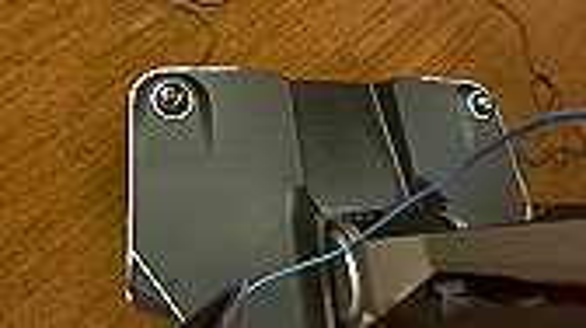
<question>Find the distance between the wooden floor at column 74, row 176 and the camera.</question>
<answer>646 millimeters</answer>
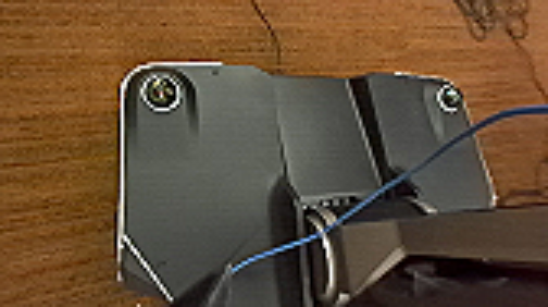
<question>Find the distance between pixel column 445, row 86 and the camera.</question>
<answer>594 millimeters</answer>
